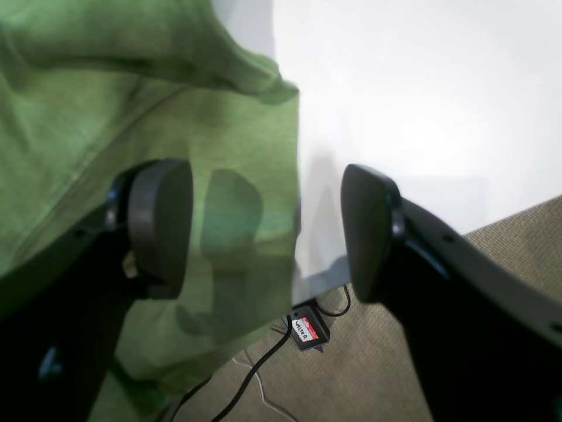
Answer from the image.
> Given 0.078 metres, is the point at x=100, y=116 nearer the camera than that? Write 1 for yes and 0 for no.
0
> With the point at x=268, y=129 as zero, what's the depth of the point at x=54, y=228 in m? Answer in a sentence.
The difference in camera distance, the point at x=54, y=228 minus the point at x=268, y=129, is 0.023 metres.
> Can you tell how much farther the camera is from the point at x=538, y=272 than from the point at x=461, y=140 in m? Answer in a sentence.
Depth-wise, the point at x=538, y=272 exceeds the point at x=461, y=140 by 0.663 metres.
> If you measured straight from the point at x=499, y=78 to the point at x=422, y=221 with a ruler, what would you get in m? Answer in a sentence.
The estimated distance from the point at x=422, y=221 to the point at x=499, y=78 is 0.071 metres.
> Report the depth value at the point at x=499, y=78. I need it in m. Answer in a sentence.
The point at x=499, y=78 appears at a camera distance of 0.114 metres.
